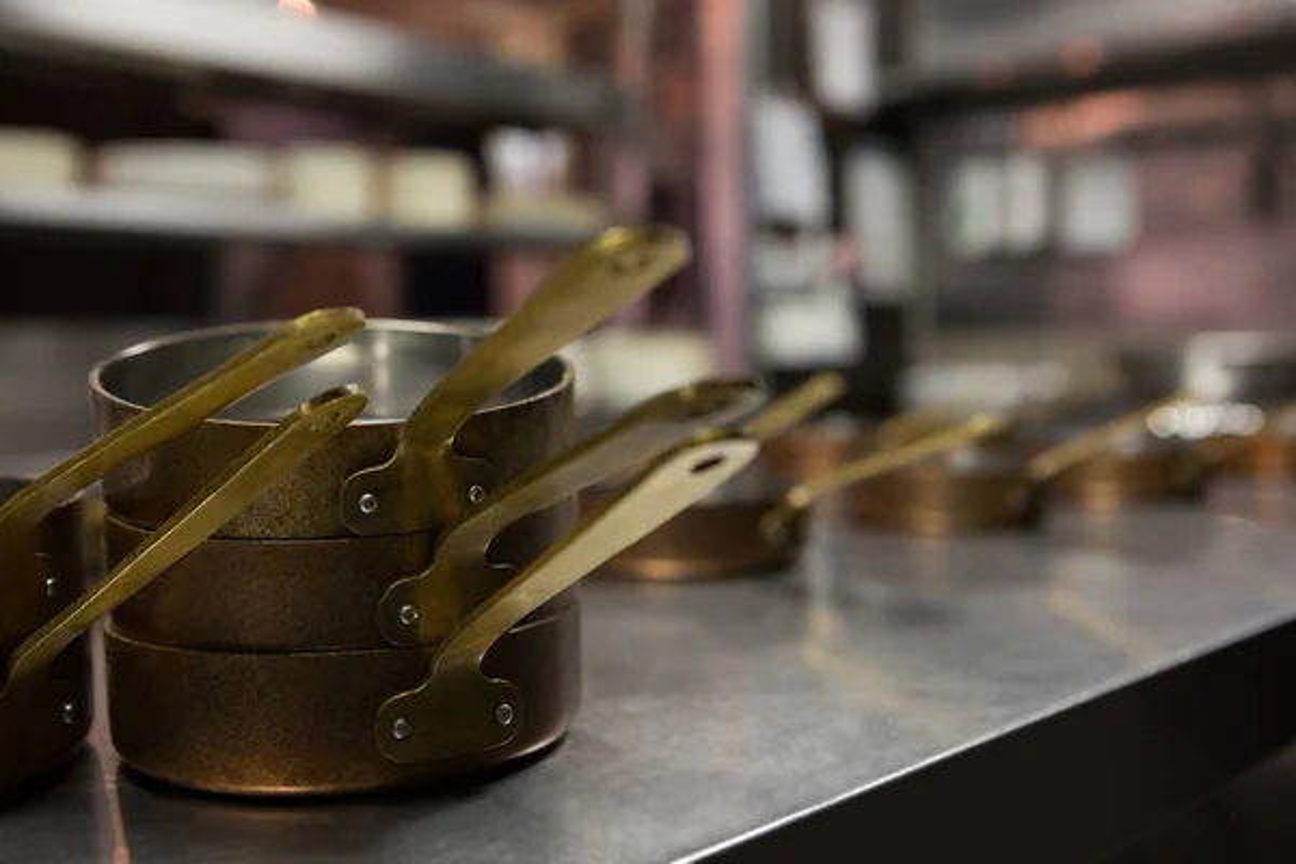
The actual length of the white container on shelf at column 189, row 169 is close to 19 centimetres.
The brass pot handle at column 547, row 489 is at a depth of 68 centimetres.
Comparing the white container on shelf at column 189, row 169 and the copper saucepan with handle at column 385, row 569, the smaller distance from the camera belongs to the copper saucepan with handle.
